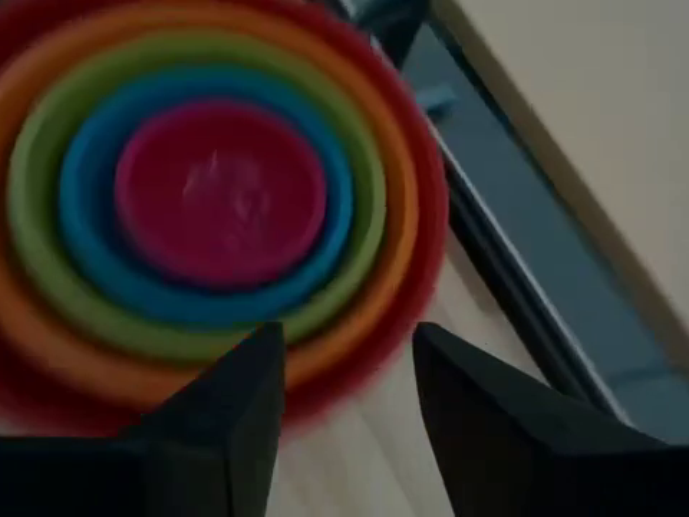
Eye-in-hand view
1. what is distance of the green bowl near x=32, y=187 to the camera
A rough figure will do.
The green bowl near x=32, y=187 sits about 0.21m away.
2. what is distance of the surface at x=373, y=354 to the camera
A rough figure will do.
The surface at x=373, y=354 sits about 0.21m away.
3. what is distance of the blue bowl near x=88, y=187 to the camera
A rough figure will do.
The blue bowl near x=88, y=187 sits about 0.23m away.
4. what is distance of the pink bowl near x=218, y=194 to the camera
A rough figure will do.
The pink bowl near x=218, y=194 sits about 0.26m away.
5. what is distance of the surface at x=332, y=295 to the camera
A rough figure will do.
The surface at x=332, y=295 sits about 0.23m away.
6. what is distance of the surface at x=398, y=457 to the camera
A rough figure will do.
The surface at x=398, y=457 sits about 0.30m away.
